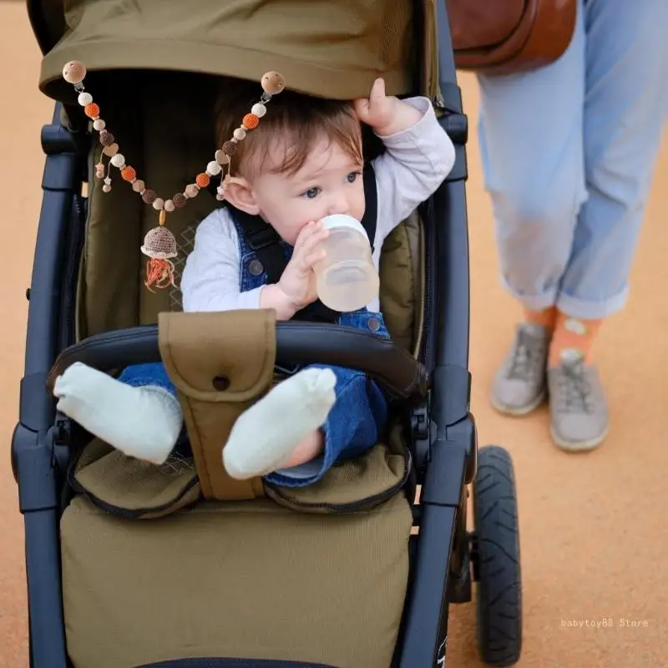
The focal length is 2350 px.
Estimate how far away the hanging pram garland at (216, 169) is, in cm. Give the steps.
Endpoints: (280, 75), (150, 291)
Actual size ≈ 26.7 cm
Apparent size = sqrt((280 - 150)^2 + (291 - 75)^2) = 252 px
Distance = focal length * actual size / apparent size = 2350 * 26.7 / 252 = 249.0 cm
